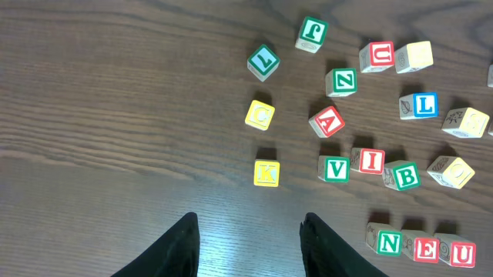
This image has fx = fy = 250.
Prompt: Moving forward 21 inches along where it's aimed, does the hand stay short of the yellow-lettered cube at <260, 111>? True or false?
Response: false

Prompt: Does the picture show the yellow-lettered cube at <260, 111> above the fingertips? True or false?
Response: true

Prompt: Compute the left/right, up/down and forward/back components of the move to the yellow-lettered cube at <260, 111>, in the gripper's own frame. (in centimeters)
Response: 1.6 centimeters to the right, 3.3 centimeters down and 22.0 centimeters forward

